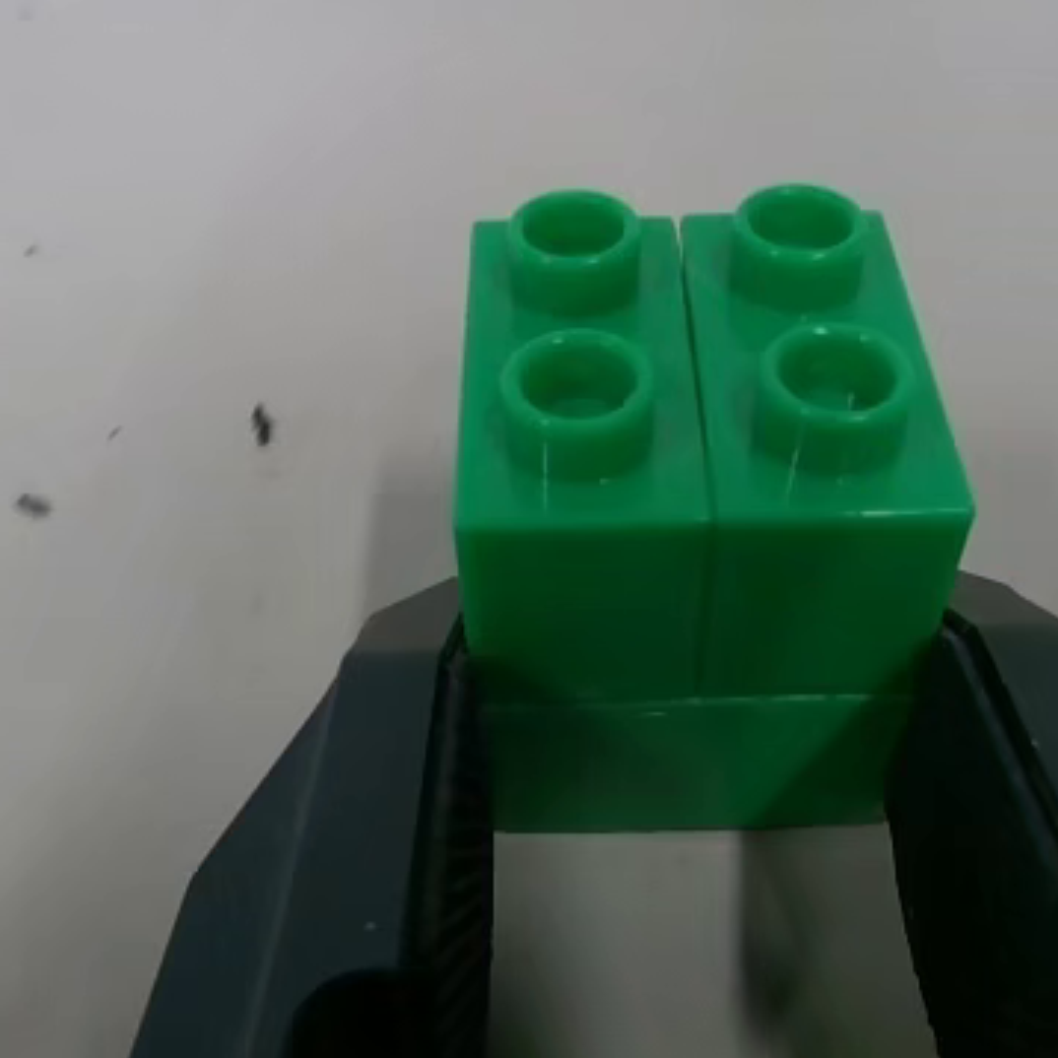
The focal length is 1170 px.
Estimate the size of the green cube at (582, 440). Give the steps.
Physical size ≈ 4.1 cm
Edge pixels: (582, 193), (582, 698)
Size in pixels = 698 − 193 = 505 px
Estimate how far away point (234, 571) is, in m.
0.117
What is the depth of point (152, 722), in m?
0.104
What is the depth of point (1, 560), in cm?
11.7
